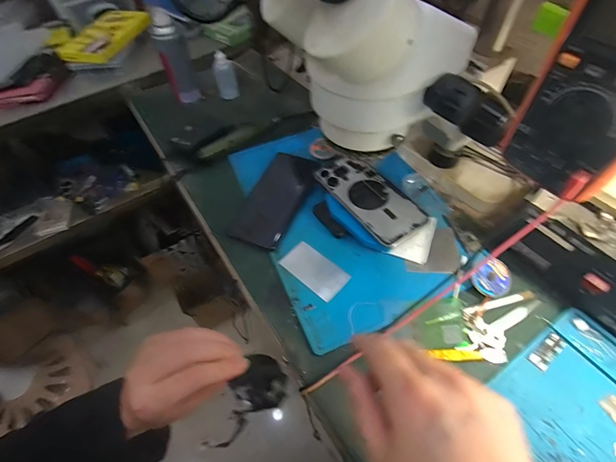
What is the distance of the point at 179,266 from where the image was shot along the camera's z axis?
1.16 m

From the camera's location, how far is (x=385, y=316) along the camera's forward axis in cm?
36.0

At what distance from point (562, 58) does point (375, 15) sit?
146mm

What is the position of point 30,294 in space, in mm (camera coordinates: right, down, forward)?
(-899, 207, 1033)

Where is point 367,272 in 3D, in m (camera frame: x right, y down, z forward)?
(0.073, 0.051, 0.401)

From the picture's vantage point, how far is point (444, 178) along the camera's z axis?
469 mm

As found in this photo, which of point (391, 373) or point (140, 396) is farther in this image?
point (140, 396)

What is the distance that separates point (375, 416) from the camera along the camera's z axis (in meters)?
0.20

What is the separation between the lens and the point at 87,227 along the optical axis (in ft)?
2.69

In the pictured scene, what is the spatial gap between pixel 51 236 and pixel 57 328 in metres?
0.51

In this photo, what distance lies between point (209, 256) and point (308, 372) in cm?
91.5

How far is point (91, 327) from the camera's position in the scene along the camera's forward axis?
1101mm

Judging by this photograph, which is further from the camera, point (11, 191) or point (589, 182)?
point (11, 191)

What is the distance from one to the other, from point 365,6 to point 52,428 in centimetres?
44.6

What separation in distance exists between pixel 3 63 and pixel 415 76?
867 millimetres

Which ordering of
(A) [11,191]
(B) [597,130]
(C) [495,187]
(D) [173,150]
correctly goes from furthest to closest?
(A) [11,191] → (D) [173,150] → (C) [495,187] → (B) [597,130]

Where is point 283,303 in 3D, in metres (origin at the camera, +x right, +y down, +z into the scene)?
(-0.029, 0.086, 0.385)

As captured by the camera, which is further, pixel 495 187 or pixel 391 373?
pixel 495 187

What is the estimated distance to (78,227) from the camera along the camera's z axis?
0.79 meters

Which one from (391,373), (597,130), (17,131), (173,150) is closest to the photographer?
(391,373)

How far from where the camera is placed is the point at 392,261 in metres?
0.41

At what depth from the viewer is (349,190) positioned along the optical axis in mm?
438

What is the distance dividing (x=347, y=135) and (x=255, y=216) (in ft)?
0.63
